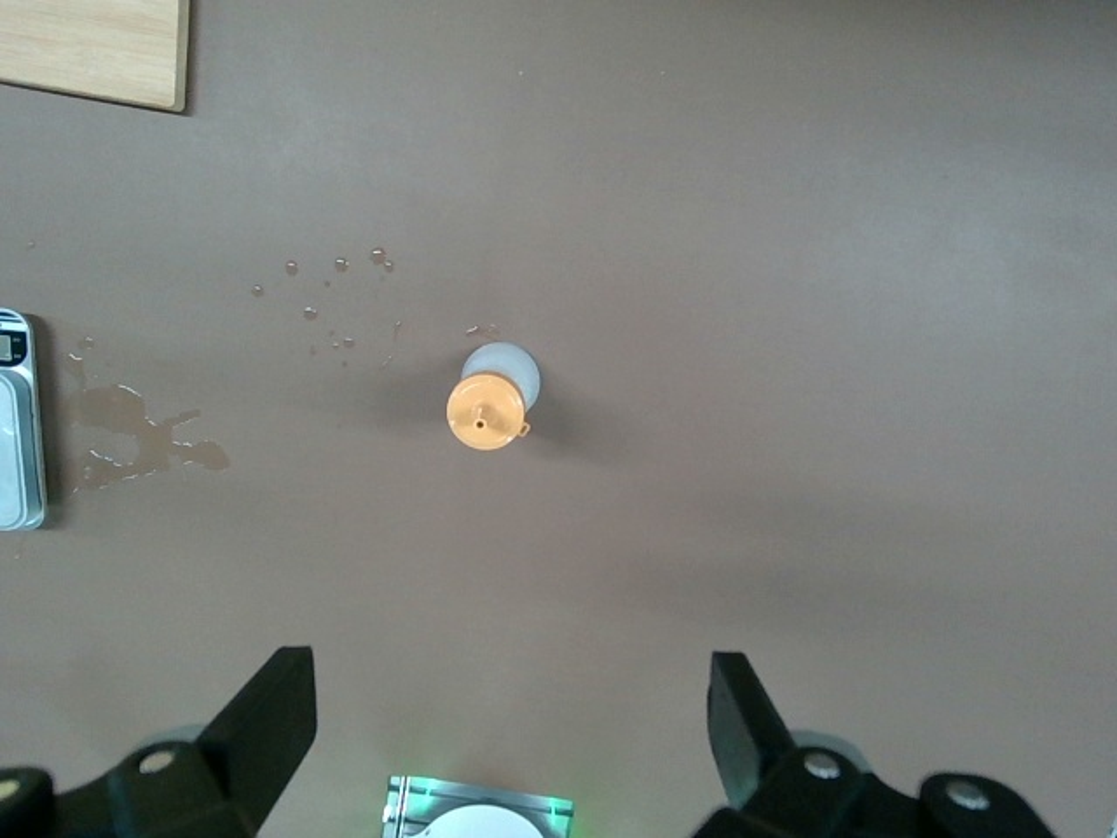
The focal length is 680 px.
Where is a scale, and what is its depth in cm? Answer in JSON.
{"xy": [21, 428], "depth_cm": 59.2}
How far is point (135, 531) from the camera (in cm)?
64.6
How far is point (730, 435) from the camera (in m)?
0.630
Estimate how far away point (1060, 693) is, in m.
0.688
